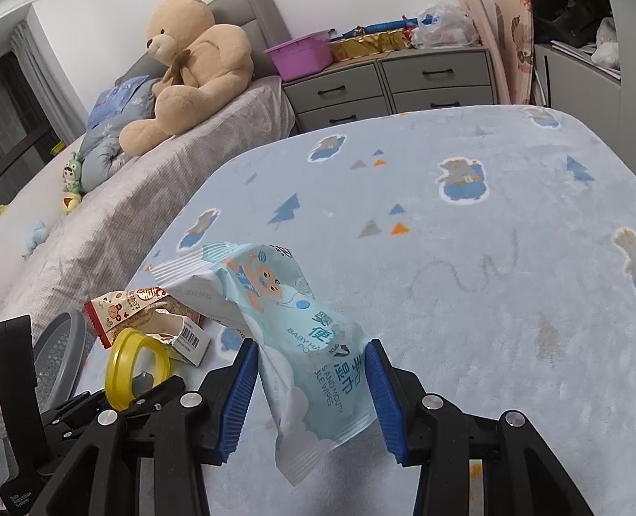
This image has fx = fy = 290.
the big tan teddy bear z-depth (mm): 1069
nearer the camera, point (482, 108) or the pale blue fleece blanket at (477, 297): pale blue fleece blanket at (477, 297)
sensor-to-point (71, 288) distance (mm): 478
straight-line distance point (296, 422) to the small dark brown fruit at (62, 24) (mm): can't see any small dark brown fruit
